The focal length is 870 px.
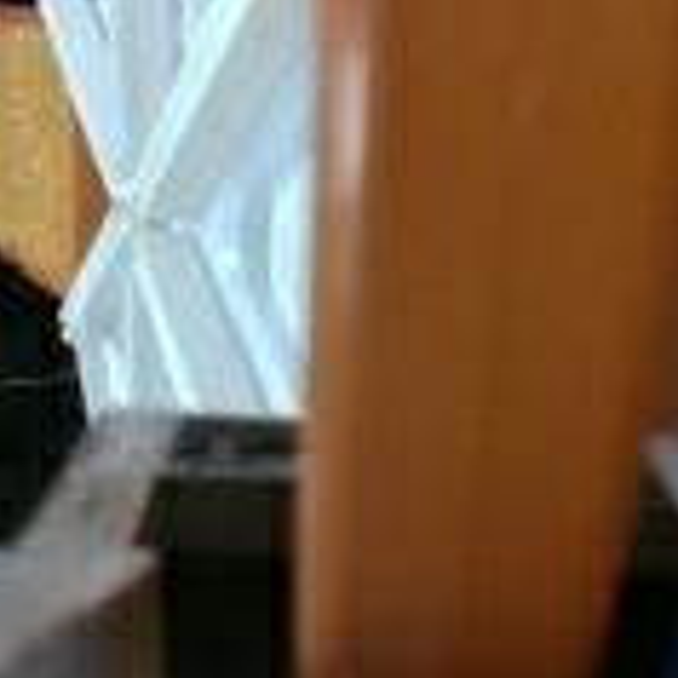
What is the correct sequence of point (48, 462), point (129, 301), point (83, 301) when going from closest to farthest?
point (129, 301) → point (83, 301) → point (48, 462)

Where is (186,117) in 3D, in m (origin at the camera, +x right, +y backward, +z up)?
(-0.022, -0.131, 0.033)

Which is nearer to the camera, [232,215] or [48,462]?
[232,215]

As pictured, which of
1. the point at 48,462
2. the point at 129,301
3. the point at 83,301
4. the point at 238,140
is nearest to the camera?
the point at 238,140

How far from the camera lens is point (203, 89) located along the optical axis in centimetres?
12.3

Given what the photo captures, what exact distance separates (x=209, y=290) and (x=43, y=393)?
0.537 meters

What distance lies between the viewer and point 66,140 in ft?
0.825

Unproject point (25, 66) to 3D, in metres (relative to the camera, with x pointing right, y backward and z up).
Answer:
(-0.092, -0.266, 0.080)

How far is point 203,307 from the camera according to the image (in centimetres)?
15.6

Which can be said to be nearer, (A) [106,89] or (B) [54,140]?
(A) [106,89]

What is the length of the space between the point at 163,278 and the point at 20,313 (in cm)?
52.1

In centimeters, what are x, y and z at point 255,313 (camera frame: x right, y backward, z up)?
(-1.5, -15.6, 0.5)

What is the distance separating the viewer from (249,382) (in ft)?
0.479

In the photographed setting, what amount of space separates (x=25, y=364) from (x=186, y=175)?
543 mm

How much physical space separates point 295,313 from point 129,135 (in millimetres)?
49

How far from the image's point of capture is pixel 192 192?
0.156 m

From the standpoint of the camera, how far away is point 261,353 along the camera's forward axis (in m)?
0.150

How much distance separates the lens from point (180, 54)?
165mm

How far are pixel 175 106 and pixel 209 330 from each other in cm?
3.8

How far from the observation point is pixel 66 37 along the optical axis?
214 mm

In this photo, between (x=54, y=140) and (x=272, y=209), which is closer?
(x=272, y=209)

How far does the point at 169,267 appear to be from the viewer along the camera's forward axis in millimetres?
161

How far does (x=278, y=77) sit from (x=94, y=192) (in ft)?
0.456
